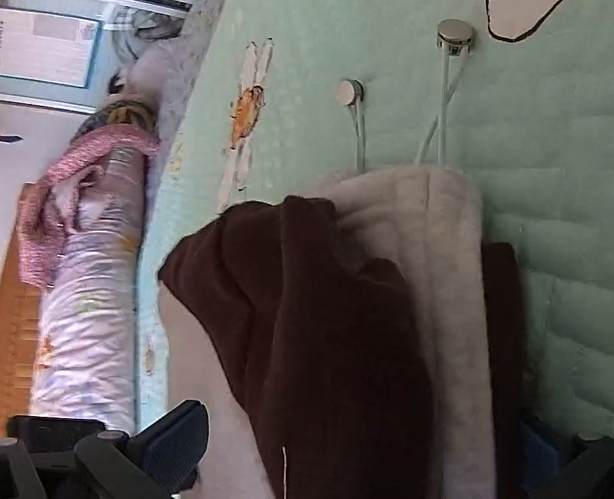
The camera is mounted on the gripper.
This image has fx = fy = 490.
Prompt: What distance separates pixel (390, 22) from the camera? Tell me briefly.
Response: Close to 9.0 inches.

Prompt: So how far away from us is pixel (233, 243) in this picture? Tell me briefly.
Response: About 7.2 inches from the camera.

Prompt: What is the depth value of pixel (582, 27)? Tell me briefly.
Response: 4.6 inches.

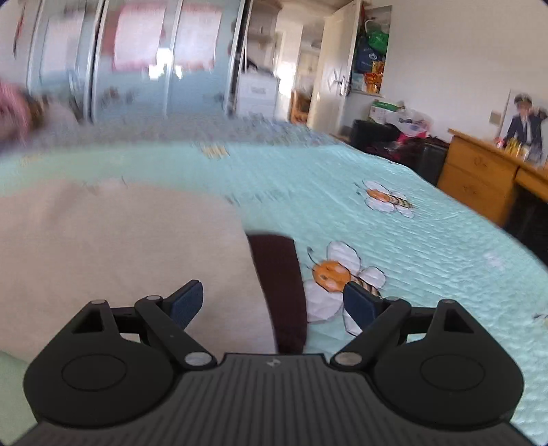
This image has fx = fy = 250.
Prompt: What distance separates pixel (414, 48) from the camera? Tell me briefly.
Response: Close to 61.8 inches.

Prompt: So how far away from us is pixel (286, 127) in this picture? Tell me briefly.
Response: About 49.3 inches from the camera.

Prompt: What is the depth value of pixel (420, 294)? Tell me briefly.
Response: 10.1 inches.

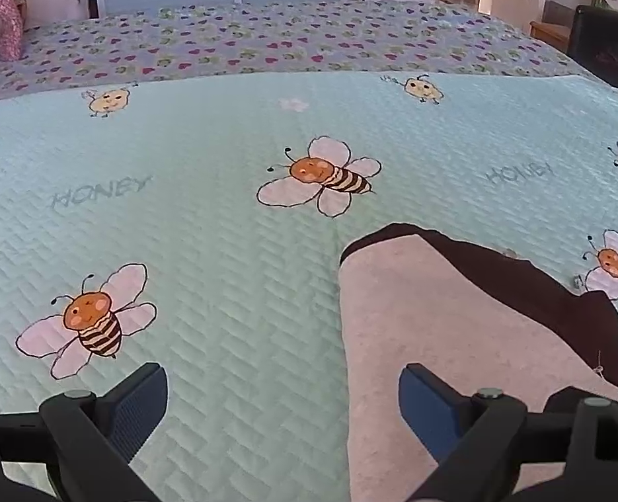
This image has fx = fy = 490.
Prompt: What distance separates pixel (343, 424) from the camera? Tell me briefly.
Response: Close to 13.6 inches.

Prompt: So how far away from us is pixel (480, 143) in this picture? Tell me briefly.
Response: About 27.7 inches from the camera.

Prompt: What is the depth value of pixel (617, 90)? Tell me briefly.
Response: 37.7 inches.

